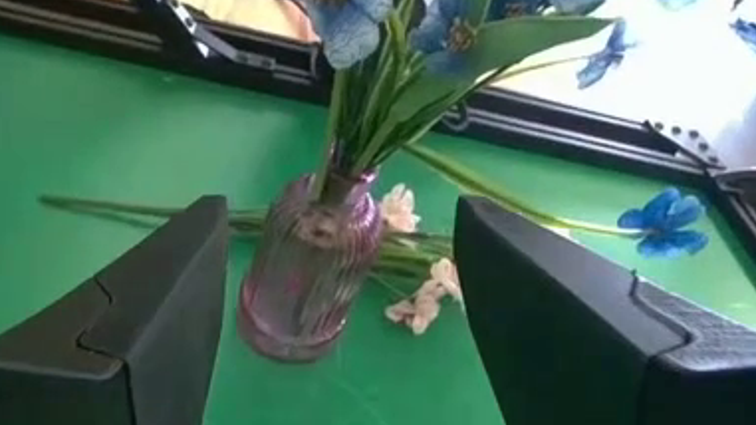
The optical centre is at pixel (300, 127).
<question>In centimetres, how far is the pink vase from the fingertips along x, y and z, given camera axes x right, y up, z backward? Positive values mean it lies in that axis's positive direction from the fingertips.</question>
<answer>(0.1, -4.1, -20.2)</answer>
